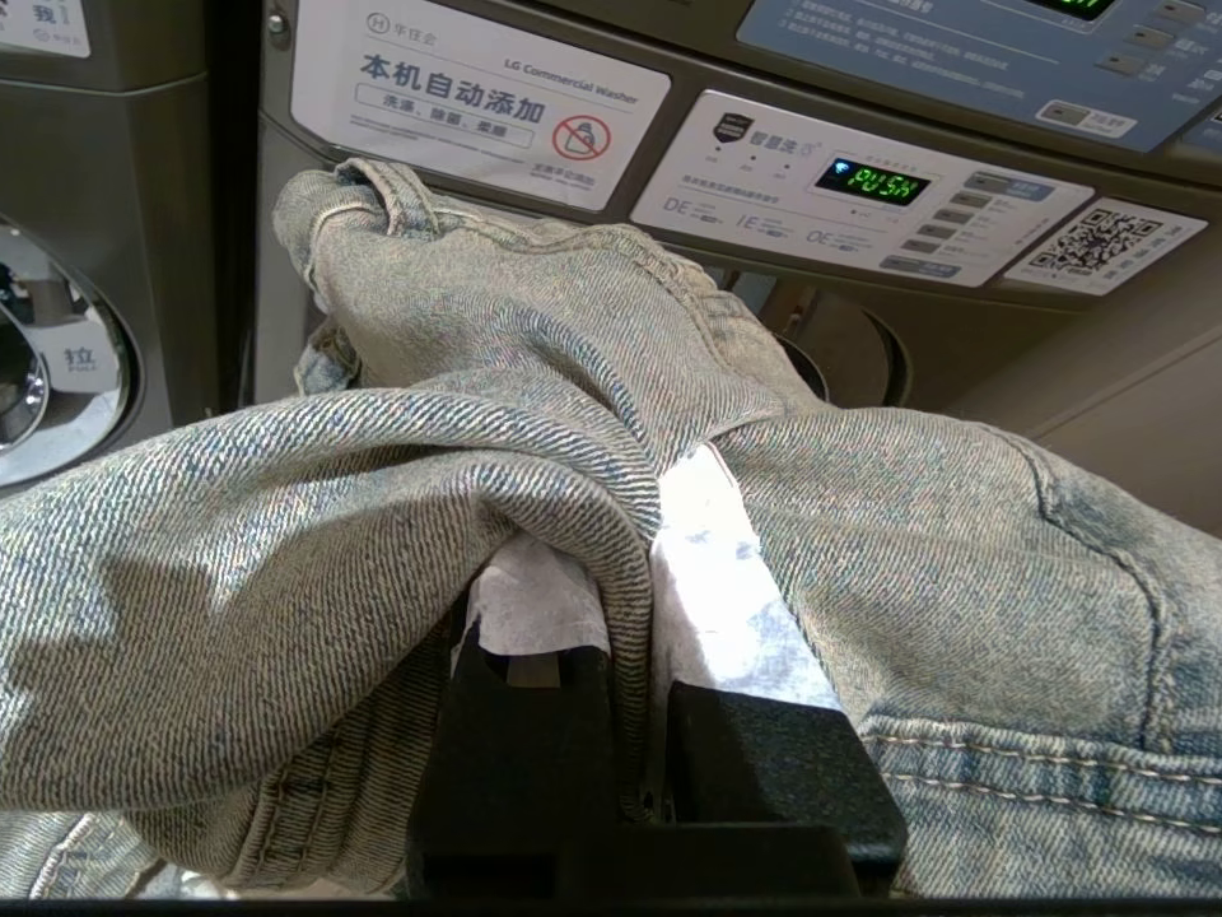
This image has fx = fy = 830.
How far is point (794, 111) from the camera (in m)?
0.459
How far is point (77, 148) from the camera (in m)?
0.498
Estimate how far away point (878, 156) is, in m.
0.491
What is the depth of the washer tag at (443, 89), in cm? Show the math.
Real size ≈ 19.2 cm
Edge pixels: (296, 49), (638, 143)
Size in the image = √((638 − 296)² + (143 − 49)²) = 355 px
Distance from the camera = focal length × real size / size in the image = 830 × 19.2 / 355 = 44.9 cm
